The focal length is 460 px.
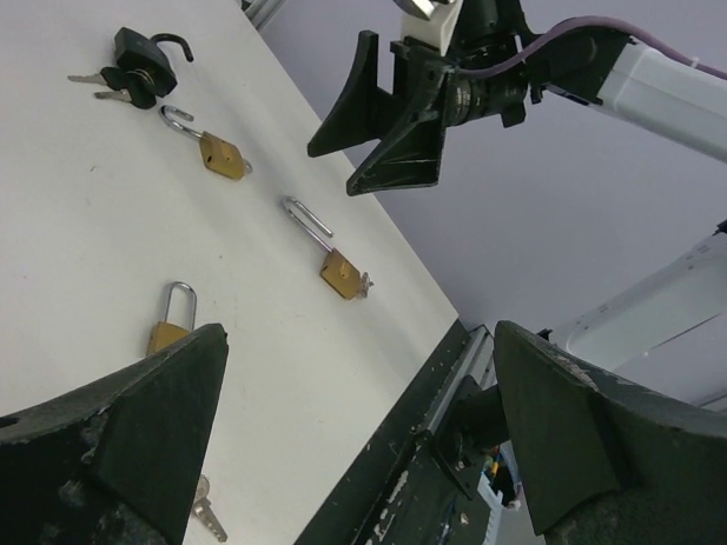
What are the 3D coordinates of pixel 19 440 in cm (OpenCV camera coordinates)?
(-4.7, 2.3, 6.2)

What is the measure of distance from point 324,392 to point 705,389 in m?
0.673

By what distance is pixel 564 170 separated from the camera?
738 millimetres

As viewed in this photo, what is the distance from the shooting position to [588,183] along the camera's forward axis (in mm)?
729

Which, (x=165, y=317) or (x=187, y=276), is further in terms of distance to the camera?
(x=187, y=276)

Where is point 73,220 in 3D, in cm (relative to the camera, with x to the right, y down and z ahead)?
(-19.6, -3.5, 30.9)

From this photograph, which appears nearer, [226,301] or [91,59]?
[226,301]

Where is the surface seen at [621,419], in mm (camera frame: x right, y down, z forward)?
(43, 24, 75)

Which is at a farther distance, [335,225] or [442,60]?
[335,225]

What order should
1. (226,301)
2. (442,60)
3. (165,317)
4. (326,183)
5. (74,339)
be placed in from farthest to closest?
(326,183), (226,301), (442,60), (165,317), (74,339)

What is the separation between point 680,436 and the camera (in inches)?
2.44

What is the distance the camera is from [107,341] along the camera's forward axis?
11.00 inches

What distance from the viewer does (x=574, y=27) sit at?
0.377m

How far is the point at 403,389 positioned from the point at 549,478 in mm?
416

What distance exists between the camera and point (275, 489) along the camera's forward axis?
0.311 m

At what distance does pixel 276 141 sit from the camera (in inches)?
24.43

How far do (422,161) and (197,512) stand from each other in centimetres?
30.2

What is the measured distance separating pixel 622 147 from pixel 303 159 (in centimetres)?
48.7

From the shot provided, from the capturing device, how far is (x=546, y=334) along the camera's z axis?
1.723ft

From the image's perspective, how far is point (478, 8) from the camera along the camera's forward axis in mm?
394

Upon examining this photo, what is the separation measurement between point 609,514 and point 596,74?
1.326 ft

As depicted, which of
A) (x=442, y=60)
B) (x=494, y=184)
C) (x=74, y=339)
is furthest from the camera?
(x=494, y=184)

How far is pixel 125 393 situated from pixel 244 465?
241mm
